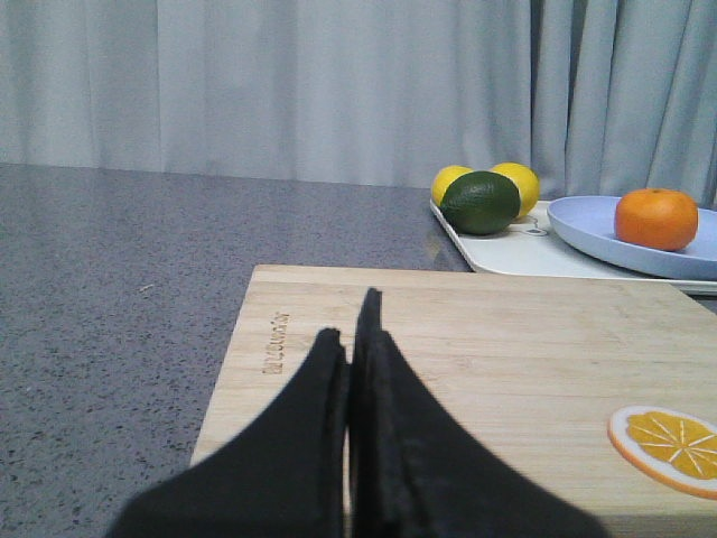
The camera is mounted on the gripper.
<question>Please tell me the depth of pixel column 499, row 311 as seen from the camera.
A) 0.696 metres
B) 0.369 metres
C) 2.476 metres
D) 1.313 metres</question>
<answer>B) 0.369 metres</answer>
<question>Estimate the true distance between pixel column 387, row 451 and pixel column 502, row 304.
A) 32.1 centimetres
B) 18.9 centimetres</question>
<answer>A) 32.1 centimetres</answer>
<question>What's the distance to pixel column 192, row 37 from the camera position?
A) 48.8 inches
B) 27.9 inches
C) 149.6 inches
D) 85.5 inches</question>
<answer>B) 27.9 inches</answer>
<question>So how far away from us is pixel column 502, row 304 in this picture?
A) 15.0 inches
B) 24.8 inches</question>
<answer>A) 15.0 inches</answer>
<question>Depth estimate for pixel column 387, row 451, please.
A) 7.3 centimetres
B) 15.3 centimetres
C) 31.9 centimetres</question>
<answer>A) 7.3 centimetres</answer>
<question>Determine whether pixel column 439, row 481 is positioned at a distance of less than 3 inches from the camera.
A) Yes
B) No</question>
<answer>A) Yes</answer>
